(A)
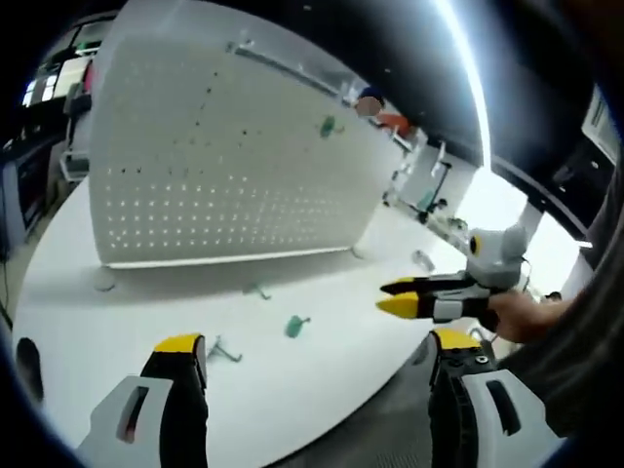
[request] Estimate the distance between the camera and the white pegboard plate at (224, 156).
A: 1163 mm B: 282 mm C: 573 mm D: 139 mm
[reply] B: 282 mm
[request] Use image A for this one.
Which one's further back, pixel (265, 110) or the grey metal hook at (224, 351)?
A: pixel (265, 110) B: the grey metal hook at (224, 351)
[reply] A: pixel (265, 110)
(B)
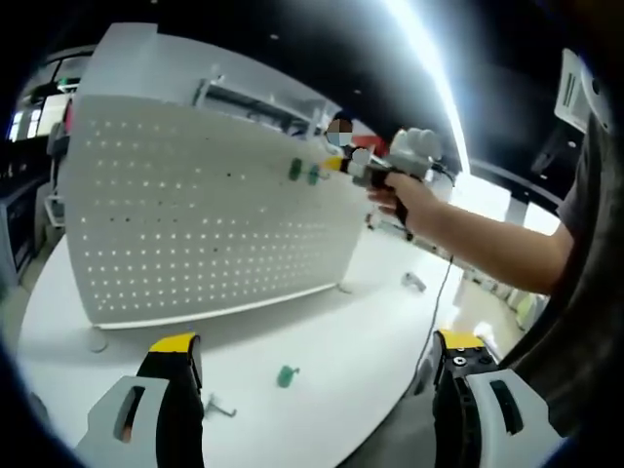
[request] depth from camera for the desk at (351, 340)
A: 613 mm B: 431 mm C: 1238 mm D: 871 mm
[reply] B: 431 mm
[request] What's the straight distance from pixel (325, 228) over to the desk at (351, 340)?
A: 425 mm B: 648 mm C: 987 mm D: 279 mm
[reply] D: 279 mm
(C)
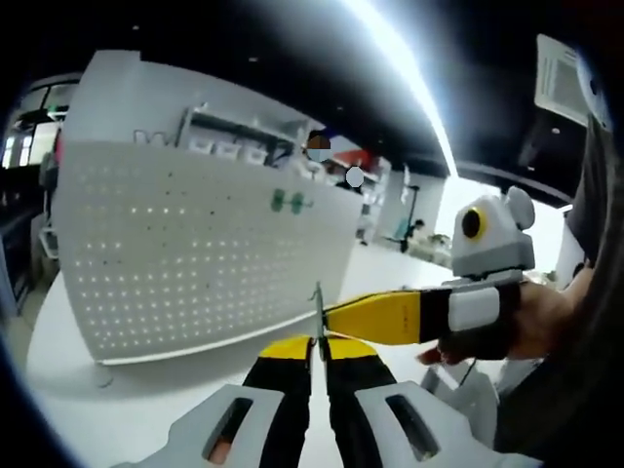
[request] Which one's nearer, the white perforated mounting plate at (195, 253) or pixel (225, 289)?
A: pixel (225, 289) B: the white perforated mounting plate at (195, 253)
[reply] B: the white perforated mounting plate at (195, 253)
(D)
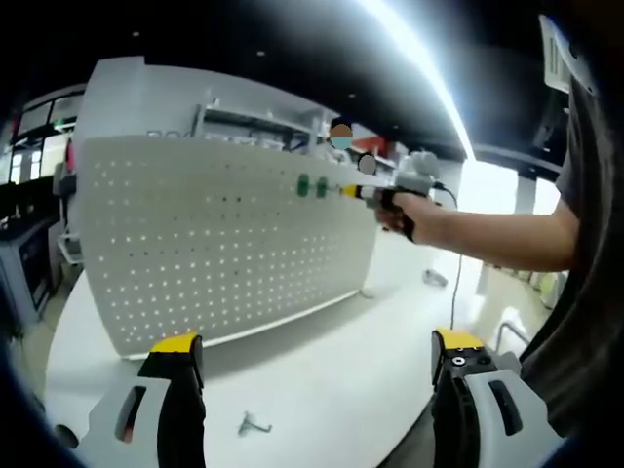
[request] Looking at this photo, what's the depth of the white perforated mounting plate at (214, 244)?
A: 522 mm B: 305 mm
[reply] B: 305 mm
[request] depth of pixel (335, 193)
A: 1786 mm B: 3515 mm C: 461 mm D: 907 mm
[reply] C: 461 mm
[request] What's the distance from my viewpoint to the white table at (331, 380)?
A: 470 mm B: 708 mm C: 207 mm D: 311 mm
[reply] D: 311 mm
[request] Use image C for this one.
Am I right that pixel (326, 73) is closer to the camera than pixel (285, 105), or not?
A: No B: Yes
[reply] B: Yes
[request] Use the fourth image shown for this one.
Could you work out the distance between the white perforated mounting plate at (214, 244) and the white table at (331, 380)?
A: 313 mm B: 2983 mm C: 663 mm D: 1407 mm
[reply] A: 313 mm
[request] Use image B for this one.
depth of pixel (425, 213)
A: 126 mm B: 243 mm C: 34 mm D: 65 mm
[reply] B: 243 mm
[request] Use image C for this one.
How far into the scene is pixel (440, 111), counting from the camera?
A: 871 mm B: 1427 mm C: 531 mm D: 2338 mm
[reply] D: 2338 mm
